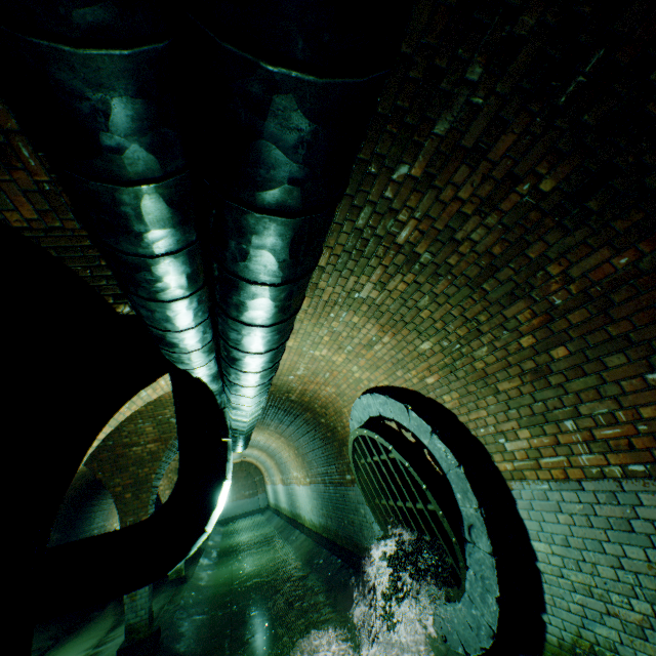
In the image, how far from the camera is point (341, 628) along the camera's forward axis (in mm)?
6027

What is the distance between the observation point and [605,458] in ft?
8.13

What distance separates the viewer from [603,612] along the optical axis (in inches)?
104

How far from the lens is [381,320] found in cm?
390

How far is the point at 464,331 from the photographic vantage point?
3.24m

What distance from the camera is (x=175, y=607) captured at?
852 cm

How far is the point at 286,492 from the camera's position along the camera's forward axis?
18.1 metres

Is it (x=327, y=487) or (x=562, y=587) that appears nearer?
(x=562, y=587)

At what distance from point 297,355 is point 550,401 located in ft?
12.1

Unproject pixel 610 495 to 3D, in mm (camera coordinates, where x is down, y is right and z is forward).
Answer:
(1270, 2141, 2486)

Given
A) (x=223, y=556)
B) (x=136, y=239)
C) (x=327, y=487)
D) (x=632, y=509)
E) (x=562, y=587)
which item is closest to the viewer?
(x=136, y=239)

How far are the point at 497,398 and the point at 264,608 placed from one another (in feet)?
28.7

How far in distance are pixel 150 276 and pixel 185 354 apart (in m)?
1.30

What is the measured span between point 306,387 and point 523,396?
4.59 metres

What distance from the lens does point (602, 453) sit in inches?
98.0

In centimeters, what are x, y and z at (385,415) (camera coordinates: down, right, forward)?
(131, 86, 489)

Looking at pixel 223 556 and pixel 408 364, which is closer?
pixel 408 364

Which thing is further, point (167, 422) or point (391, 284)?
point (167, 422)

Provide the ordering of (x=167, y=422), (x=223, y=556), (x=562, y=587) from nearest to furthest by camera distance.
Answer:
(x=562, y=587), (x=167, y=422), (x=223, y=556)

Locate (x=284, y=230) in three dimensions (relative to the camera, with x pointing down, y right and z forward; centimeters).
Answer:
(-40, -18, 133)

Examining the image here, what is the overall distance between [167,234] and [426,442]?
3.72 metres

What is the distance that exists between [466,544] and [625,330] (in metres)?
2.90

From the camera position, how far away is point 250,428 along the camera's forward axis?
6.53 metres
